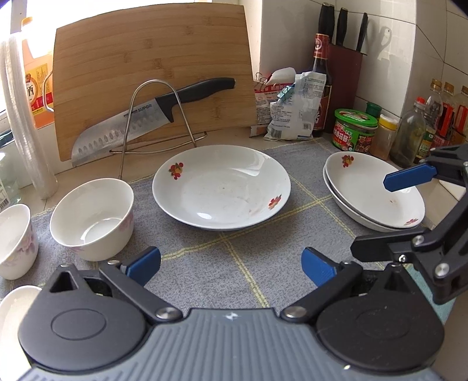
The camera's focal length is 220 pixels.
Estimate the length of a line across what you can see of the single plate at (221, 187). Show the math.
Physical span ≈ 17.8 cm
Edges: (151, 187), (291, 187)
Span in the image = 291 − 151 = 140 px
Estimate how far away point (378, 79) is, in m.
0.397
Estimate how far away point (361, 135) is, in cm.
38.6
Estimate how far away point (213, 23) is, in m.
0.298
